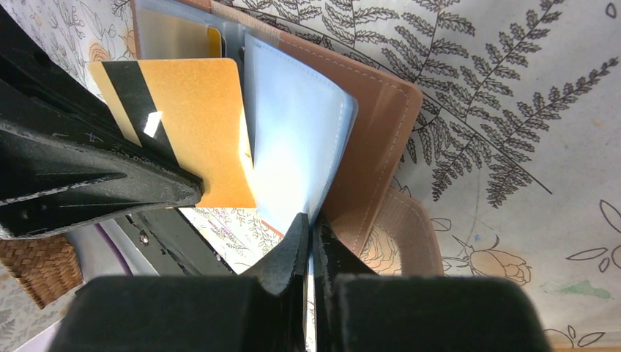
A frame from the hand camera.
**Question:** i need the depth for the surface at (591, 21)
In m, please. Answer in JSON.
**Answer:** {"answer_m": 0.074}

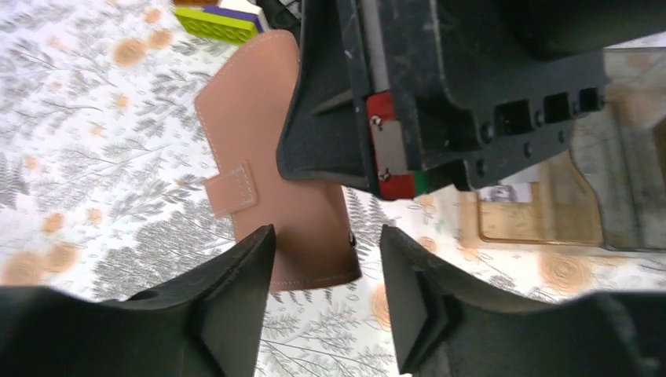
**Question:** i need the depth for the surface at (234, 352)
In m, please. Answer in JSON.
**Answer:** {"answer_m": 0.091}

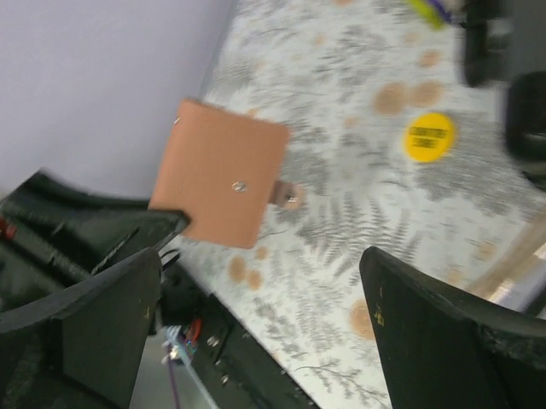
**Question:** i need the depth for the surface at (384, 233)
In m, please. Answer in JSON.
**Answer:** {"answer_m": 0.386}

